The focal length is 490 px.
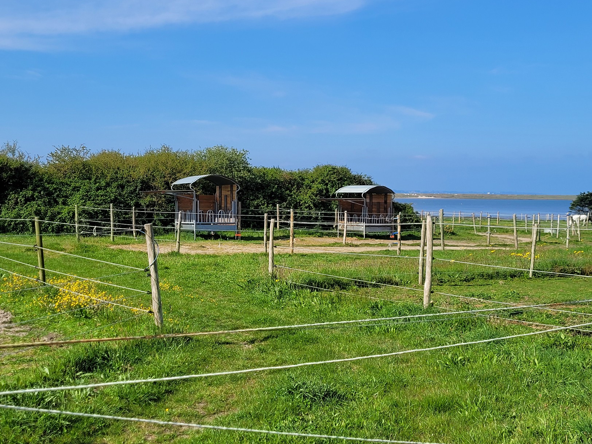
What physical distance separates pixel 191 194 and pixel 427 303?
18271 millimetres

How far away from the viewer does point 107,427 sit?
4.35 meters

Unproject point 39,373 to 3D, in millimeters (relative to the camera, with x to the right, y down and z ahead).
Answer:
(-2713, 1597, 5155)

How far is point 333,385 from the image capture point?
17.2ft

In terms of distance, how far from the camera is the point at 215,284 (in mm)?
11412

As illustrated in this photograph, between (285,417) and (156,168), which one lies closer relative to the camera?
(285,417)

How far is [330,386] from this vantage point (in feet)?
17.0

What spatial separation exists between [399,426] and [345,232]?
21928mm

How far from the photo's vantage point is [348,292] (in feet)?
34.0

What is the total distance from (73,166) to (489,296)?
961 inches

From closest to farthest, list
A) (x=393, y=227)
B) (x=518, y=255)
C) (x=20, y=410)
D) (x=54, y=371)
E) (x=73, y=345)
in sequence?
(x=20, y=410), (x=54, y=371), (x=73, y=345), (x=518, y=255), (x=393, y=227)

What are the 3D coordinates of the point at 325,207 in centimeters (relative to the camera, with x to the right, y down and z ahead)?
(197, -98, 3296)

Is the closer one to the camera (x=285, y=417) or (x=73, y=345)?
(x=285, y=417)

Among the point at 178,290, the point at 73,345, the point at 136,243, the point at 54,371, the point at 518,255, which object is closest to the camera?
the point at 54,371

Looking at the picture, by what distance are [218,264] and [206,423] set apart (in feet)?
33.0

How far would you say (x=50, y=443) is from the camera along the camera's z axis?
13.1 feet

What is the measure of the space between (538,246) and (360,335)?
61.3ft

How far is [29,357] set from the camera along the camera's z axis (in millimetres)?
6049

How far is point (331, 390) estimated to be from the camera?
16.6 feet

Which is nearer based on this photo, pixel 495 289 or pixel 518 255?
pixel 495 289

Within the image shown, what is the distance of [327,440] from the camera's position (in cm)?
416

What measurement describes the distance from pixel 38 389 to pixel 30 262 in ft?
39.2

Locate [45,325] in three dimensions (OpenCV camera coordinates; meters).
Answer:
(-3.85, 1.59, 7.49)
